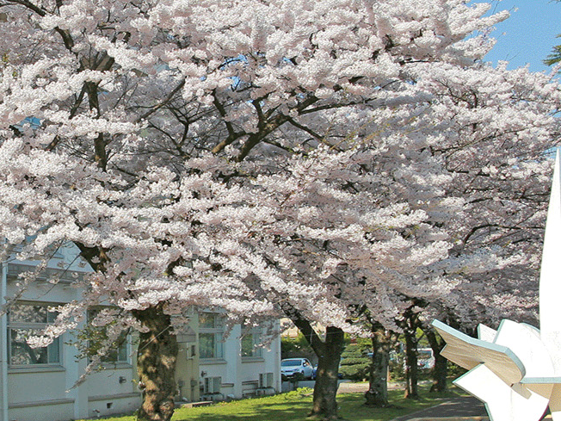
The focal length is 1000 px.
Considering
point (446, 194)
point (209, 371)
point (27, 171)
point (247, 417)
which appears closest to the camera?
point (27, 171)

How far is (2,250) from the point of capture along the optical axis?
13458 mm

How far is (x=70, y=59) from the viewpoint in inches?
547

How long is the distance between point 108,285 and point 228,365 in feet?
84.6

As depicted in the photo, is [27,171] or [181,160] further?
[181,160]

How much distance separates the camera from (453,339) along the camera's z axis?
12892mm

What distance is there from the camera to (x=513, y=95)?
25.2 meters

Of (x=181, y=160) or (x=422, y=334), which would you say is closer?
(x=181, y=160)

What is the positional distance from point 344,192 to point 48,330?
4.74 meters

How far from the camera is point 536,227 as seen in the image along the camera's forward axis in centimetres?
2610

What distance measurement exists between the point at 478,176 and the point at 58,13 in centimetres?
1352

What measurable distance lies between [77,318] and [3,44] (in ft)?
14.7

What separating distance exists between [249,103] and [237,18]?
6.19 ft

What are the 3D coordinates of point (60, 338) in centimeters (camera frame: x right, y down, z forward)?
(-614, 358, 2756)

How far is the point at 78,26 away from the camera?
535 inches

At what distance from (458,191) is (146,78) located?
1085 centimetres

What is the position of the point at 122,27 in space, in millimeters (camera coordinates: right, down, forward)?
(-2309, -2670, 14356)

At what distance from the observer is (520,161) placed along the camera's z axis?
25484mm

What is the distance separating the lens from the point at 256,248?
1428 cm

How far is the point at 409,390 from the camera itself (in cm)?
3296

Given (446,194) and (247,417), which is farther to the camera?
(247,417)

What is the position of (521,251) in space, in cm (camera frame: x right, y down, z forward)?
(609, 103, 2583)

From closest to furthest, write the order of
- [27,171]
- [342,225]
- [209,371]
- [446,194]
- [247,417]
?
[27,171] < [342,225] < [446,194] < [247,417] < [209,371]
